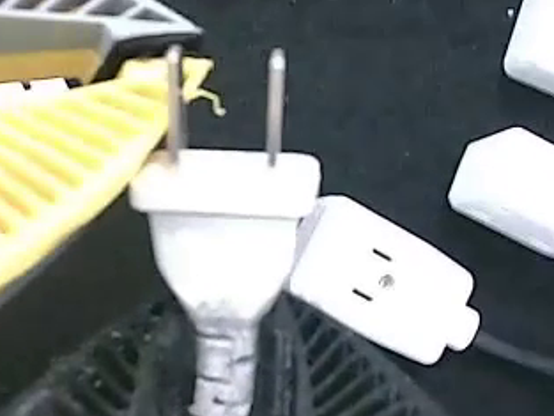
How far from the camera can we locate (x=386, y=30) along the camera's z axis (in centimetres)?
23.6

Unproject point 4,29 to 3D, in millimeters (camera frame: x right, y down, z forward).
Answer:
(-35, -23, 105)

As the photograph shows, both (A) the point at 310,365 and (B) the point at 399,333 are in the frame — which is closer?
(A) the point at 310,365

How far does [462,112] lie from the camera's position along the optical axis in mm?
239

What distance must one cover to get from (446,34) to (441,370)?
0.099 metres

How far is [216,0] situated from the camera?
0.226 m

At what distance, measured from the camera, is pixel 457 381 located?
23.8 centimetres

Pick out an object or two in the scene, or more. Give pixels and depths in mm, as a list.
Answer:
- held plug (227, 204): 106 mm

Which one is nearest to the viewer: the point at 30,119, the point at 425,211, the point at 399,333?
the point at 30,119

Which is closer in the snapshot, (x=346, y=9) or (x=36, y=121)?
(x=36, y=121)

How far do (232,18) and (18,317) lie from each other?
101 millimetres

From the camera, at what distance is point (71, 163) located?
0.096m

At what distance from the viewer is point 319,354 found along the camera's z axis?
10.5cm

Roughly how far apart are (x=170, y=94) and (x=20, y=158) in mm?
22

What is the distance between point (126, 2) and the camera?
11.5cm

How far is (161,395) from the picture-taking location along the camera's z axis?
4.12 inches

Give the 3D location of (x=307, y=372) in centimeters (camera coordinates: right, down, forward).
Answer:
(0.4, 2.1, 10.1)
